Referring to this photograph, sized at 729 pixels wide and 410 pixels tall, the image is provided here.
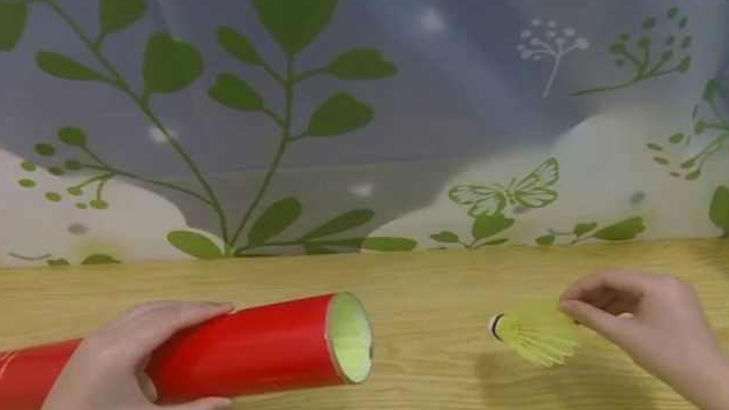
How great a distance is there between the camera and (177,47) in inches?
17.63

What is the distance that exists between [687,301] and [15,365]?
1.713ft

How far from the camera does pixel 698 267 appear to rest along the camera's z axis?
26.59 inches

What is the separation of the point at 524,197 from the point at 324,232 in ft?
0.723

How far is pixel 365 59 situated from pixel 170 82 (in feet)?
0.524

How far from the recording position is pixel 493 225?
66.4 centimetres

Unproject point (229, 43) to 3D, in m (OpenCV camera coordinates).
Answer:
(-0.104, -0.138, 0.444)

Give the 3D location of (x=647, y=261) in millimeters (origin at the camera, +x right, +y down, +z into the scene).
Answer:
(335, 74, 694)

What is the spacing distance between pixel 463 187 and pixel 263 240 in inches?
9.09

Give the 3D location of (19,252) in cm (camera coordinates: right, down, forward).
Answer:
(-38.7, 5.9, 64.6)

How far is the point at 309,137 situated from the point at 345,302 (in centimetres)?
20.1

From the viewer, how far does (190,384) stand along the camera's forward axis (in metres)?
0.398

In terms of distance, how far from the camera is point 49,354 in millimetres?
475

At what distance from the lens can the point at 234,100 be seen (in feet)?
1.596

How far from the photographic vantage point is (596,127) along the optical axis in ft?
1.850

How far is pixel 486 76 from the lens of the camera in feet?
1.658

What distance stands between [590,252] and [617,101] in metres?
0.248

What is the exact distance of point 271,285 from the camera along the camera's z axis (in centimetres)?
66.0
